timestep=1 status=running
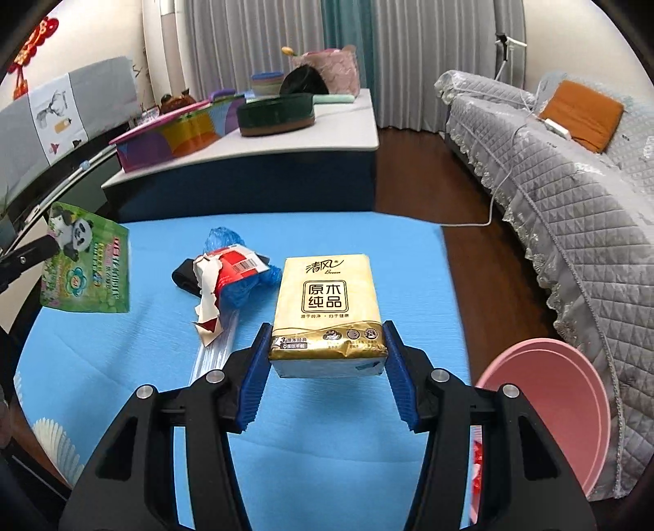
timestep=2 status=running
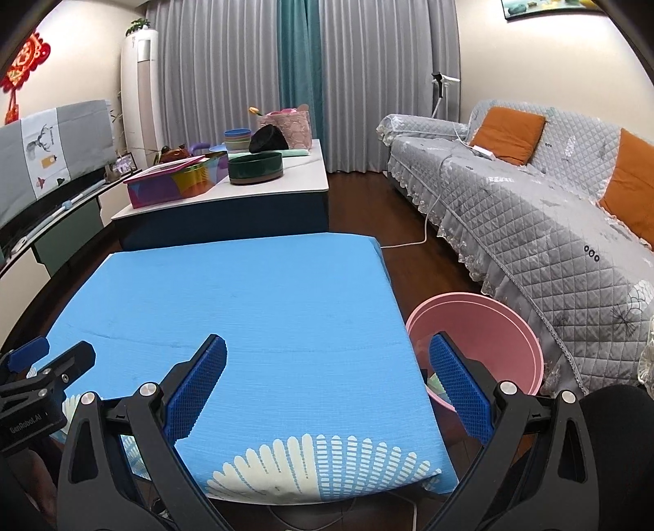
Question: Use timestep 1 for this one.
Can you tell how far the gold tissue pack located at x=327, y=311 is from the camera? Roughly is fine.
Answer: It's 12 cm away.

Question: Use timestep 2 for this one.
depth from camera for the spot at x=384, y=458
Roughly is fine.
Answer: Roughly 18 cm from the viewpoint.

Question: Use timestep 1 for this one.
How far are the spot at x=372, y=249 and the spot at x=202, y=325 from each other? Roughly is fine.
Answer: About 20 cm, straight-line.

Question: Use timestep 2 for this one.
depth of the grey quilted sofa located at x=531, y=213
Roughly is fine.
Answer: I'd estimate 47 cm.

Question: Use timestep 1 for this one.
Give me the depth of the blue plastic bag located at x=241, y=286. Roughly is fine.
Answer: Roughly 21 cm.

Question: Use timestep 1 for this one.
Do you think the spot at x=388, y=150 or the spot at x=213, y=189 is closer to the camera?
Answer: the spot at x=213, y=189

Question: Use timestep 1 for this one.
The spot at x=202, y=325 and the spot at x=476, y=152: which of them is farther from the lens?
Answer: The spot at x=476, y=152 is further.

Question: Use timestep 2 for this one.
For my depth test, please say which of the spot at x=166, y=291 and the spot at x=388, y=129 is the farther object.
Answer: The more distant is the spot at x=388, y=129.

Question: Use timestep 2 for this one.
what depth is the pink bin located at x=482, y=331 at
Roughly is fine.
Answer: Looks like 41 cm.

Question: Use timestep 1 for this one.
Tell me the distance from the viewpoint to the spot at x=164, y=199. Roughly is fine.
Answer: Maybe 38 cm.

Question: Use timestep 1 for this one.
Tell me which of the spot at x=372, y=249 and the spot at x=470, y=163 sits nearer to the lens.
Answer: The spot at x=372, y=249 is the nearer one.

